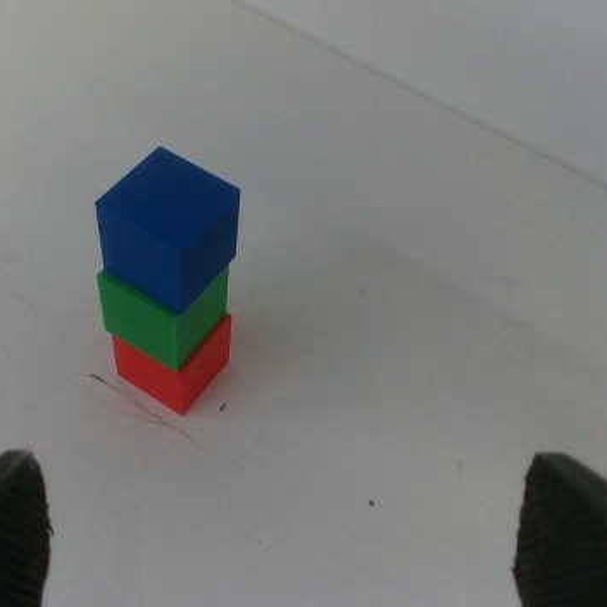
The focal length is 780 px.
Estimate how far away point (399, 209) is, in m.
0.58
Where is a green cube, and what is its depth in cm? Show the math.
Location: (166, 333)
Endpoints: (103, 321), (220, 318)
Apparent span = √((220 - 103)² + (321 - 318)²) = 117 px
Actual span ≈ 6.6 cm
Distance from the camera = focal length · actual span / apparent span = 780 · 6.6 / 117 = 44.0 cm
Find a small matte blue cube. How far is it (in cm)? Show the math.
Location: (166, 212)
Endpoints: (110, 190), (227, 263)
Apparent span = √((227 - 110)² + (263 - 190)²) = 138 px
Actual span ≈ 7.0 cm
Distance from the camera = focal length · actual span / apparent span = 780 · 7.0 / 138 = 39.6 cm
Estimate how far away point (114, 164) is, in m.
0.59
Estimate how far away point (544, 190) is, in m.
0.61
